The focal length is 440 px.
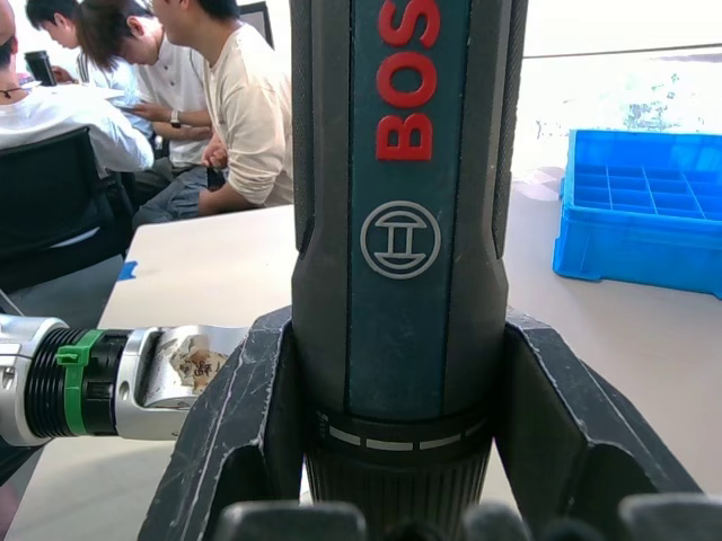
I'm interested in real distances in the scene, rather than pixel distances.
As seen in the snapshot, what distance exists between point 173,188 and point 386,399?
1596 mm

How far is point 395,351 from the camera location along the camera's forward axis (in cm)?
6.8

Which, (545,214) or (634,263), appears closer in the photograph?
(634,263)

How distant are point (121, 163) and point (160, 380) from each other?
127.6cm

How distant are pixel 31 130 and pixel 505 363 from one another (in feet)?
4.300

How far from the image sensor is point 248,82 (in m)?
0.963

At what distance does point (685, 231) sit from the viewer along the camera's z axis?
38.7 centimetres

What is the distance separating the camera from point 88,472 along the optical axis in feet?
0.968

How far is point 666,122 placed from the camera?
0.922 m

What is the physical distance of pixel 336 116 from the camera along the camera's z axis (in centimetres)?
6.2

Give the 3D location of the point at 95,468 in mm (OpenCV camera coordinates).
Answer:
(-184, 136, 298)

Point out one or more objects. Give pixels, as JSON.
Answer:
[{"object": "desk", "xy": [203, 257]}]

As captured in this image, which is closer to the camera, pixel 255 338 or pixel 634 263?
pixel 255 338

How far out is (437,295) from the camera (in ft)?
0.216

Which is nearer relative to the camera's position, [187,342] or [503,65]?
[503,65]

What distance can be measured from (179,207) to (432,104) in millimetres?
1490

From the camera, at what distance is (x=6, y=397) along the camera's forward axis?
209 millimetres

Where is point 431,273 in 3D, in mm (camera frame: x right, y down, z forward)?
(10, 0, 65)
